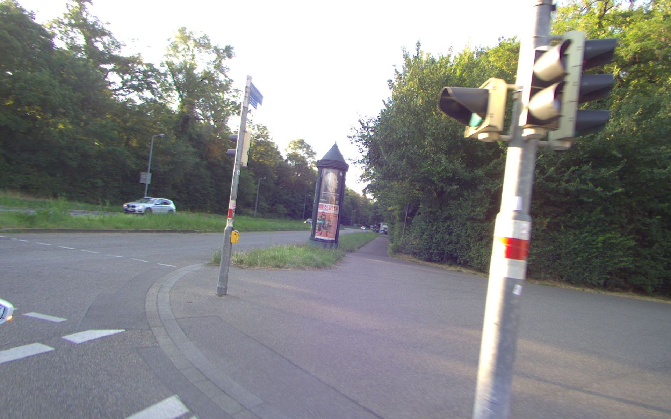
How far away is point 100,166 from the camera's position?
96.7 ft

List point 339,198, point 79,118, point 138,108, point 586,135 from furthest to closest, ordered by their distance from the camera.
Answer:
point 138,108, point 79,118, point 339,198, point 586,135

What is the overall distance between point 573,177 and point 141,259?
14.3 meters

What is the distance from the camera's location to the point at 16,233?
33.4 ft

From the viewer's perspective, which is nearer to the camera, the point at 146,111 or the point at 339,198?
the point at 339,198

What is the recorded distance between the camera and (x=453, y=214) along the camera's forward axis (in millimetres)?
15220

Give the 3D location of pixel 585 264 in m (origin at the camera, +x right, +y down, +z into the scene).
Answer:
(9.45, 1.69, 13.12)

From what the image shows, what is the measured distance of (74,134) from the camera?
93.7 feet

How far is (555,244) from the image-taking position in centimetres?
1328

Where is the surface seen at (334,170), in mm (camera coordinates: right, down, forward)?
(-140, -2304, 17129)

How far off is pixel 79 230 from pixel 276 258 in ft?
25.2

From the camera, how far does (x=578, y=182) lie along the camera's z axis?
40.0 ft

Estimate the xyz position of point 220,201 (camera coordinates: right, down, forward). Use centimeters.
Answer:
(-1863, -273, 5507)

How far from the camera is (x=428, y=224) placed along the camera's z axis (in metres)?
16.7

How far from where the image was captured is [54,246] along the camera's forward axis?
29.4ft

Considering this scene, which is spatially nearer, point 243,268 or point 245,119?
point 245,119

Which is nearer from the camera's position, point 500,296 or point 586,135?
point 586,135

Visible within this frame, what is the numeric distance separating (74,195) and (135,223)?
63.7 ft

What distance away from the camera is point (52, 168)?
28325mm

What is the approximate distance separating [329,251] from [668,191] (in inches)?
524

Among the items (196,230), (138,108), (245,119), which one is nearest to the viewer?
(245,119)

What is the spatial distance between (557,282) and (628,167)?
4.69 metres

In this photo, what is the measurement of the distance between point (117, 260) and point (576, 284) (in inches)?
610
